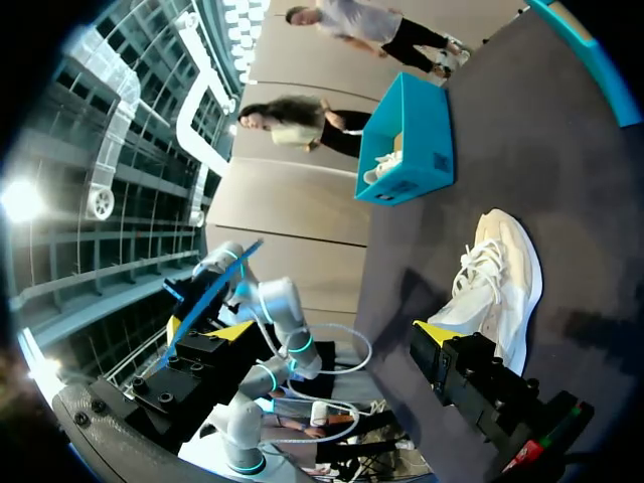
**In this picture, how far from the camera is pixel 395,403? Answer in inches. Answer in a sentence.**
The camera is separated from pixel 395,403 by 18.7 inches.

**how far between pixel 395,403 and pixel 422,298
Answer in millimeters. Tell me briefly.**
Straight-line distance, pixel 395,403 to pixel 422,298: 326 millimeters.

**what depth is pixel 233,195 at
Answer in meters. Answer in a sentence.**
The z-distance from the camera to pixel 233,195 is 1.632 meters.

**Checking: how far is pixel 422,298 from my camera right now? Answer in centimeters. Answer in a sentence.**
The camera is separated from pixel 422,298 by 49.5 centimeters.

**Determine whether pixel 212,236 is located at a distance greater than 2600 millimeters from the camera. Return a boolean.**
false

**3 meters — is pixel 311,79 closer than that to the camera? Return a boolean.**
true

